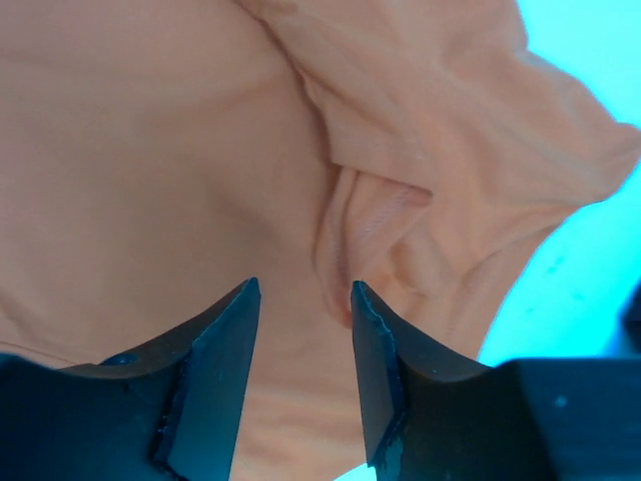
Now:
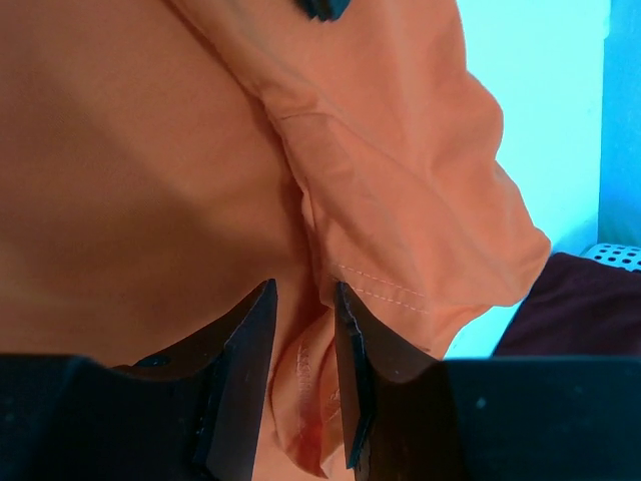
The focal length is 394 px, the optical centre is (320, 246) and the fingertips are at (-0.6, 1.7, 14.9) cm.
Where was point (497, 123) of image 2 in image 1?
[507, 6]
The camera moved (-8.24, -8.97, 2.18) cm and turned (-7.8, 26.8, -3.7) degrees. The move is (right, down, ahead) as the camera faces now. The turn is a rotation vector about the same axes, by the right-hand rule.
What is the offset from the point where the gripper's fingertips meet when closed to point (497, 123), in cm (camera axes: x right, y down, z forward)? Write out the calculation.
Same point in image 1: (507, 6)
Lens distortion: small
Without the rotation = (507, 6) rotated by (7.8, -26.8, 3.7) degrees = (333, -35)
Parallax in x = 333 - 497 = -164 px
Pixels from centre = 333 - 320 = 13 px
Depth = (focal length · move right - pixels from centre · move ahead) / parallax = (394 · (-8.24) - 13 · 2.18) / (-164) = (-3246.56 - 28.34) / (-164) = -3274.9 / (-164) = 20.0 cm
Right of the camera = (x - centre x) · depth / focal length = (497 - 320) · 20.0 / 394 = 9.0 cm
Down from the camera = (y - centre y) · depth / focal length = (123 - 246) · 20.0 / 394 = -6.2 cm
From the fingertips = (right, down, depth) - fingertips = (9.0, -6.2, 20.0) - (-0.6, 1.7, 14.9) = (9.6, -7.9, 5.1) cm
Would the fingertips close on that exact spot? no
